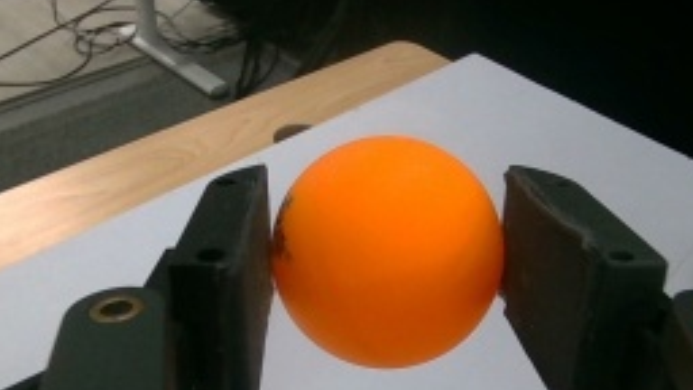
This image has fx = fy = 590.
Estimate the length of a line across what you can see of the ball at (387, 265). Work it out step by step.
Physical span ≈ 4.5 cm
Endpoints: (387, 136), (387, 366)
Span in pixels = 366 - 136 = 230 px
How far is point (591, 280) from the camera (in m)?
0.083
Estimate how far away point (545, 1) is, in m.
1.289
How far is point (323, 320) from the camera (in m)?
0.112
